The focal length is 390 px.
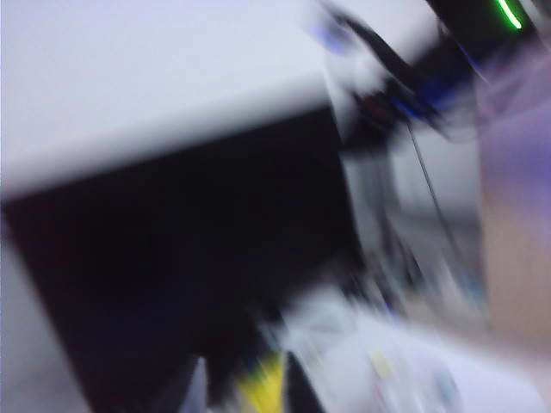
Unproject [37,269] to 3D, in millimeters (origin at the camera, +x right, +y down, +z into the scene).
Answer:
(-296, 75, 473)

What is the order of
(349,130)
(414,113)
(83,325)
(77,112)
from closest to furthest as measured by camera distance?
(414,113)
(349,130)
(83,325)
(77,112)

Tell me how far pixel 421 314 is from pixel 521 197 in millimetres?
308

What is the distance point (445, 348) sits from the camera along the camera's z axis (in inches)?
24.47

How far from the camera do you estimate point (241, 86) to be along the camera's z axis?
2.375 ft

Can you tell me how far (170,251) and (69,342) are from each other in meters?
0.168

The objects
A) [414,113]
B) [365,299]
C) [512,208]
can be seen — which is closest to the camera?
[414,113]

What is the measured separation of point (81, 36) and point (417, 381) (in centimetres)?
69.3

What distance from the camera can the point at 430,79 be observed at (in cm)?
32.2

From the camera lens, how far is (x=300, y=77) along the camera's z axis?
80.5 cm

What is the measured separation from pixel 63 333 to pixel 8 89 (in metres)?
0.327

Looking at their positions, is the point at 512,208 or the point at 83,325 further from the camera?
the point at 512,208

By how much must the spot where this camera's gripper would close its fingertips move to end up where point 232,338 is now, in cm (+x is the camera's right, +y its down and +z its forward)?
(-8.1, 19.6, 60.4)

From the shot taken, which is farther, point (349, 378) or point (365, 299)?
point (365, 299)

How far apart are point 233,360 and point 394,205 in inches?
22.26

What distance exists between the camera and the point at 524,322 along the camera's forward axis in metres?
0.686

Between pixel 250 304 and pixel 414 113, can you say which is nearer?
pixel 414 113

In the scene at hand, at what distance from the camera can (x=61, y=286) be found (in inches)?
19.37

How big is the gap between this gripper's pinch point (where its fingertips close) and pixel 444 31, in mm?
311

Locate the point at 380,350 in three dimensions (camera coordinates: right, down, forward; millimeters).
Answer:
(160, 236, 646)

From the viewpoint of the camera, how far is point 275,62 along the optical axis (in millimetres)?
764

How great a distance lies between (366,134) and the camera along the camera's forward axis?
36.5 cm

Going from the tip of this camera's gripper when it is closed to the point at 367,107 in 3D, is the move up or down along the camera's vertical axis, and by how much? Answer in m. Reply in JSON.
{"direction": "up", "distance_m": 0.129}

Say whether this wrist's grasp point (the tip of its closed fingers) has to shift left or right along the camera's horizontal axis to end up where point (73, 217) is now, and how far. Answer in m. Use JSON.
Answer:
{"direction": "left", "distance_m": 0.251}

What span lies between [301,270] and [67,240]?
39.7cm

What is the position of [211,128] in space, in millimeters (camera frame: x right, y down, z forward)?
(-107, -119, 586)

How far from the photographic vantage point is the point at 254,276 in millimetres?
669
